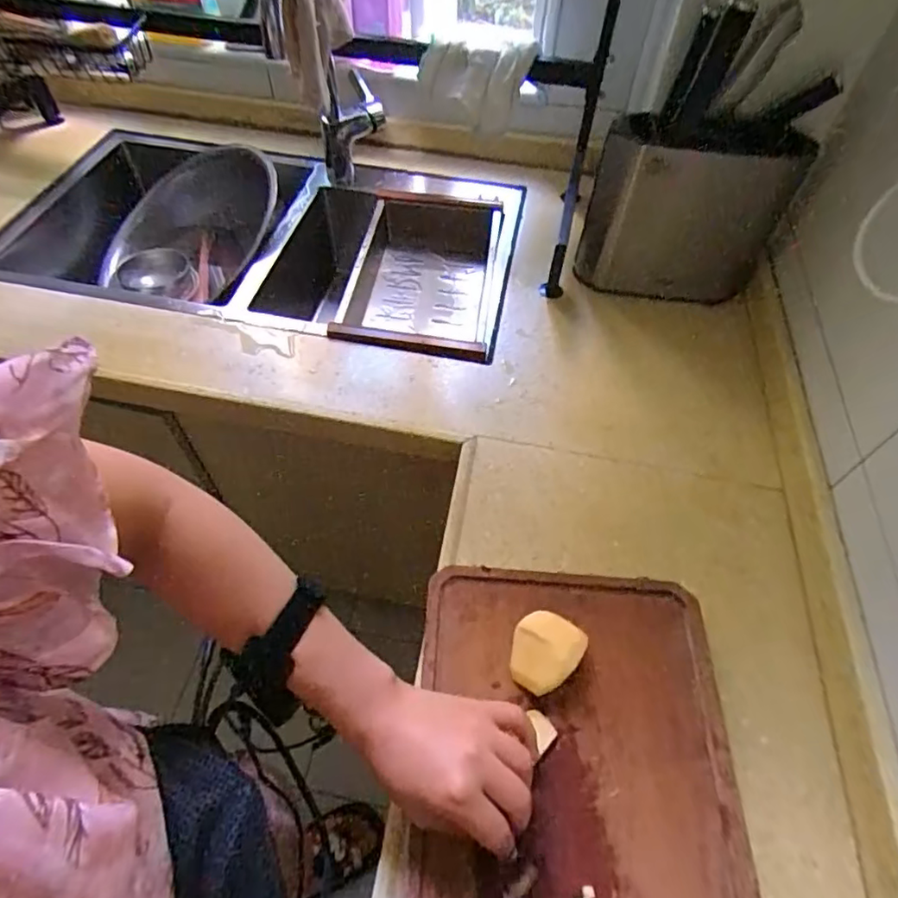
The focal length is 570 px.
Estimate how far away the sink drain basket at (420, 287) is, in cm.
84.3
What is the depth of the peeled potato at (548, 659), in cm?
46.4
